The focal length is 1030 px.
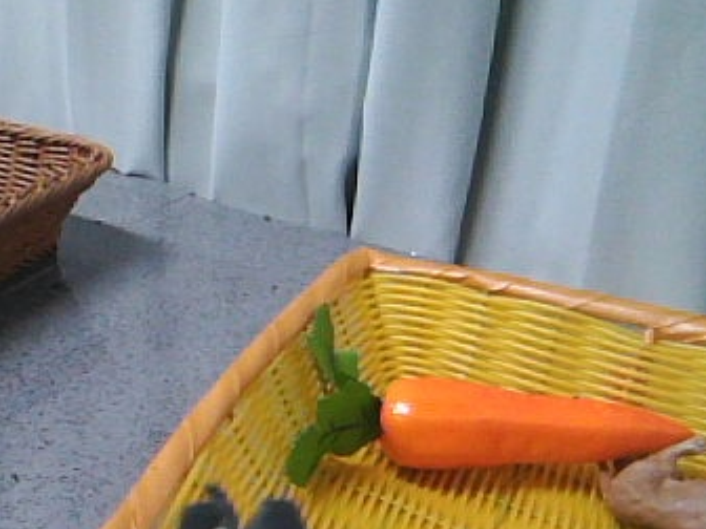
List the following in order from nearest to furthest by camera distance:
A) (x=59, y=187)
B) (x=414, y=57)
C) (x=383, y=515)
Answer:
(x=383, y=515), (x=59, y=187), (x=414, y=57)

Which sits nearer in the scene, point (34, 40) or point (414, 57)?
point (414, 57)

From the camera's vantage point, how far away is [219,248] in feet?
2.293

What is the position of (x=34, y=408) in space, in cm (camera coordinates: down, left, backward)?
(7.1, 15.7, -49.3)

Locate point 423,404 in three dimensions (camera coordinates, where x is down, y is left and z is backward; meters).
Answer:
(0.062, -0.031, -0.457)

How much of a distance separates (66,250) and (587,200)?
0.338m

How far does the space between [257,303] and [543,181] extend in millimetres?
211

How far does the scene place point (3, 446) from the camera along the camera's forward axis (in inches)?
18.14

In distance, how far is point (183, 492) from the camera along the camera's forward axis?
0.361 metres

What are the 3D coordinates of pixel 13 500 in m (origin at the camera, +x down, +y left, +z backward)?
(0.101, 0.145, -0.426)

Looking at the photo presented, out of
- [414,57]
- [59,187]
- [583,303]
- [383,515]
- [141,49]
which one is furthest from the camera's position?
[141,49]

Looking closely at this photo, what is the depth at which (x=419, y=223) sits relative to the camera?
726 millimetres

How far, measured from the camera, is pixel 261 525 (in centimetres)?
10.3

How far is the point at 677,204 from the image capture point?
2.157ft

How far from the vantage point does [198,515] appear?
106mm

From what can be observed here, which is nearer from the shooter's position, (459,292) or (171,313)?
(459,292)

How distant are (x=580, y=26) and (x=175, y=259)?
0.960 ft

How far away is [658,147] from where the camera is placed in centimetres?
64.5

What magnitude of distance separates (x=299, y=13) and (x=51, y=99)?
24.4 centimetres

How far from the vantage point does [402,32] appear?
0.669 meters

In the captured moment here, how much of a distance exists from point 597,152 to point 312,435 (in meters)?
0.315

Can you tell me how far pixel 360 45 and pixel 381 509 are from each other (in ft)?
1.152

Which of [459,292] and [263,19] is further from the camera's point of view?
[263,19]
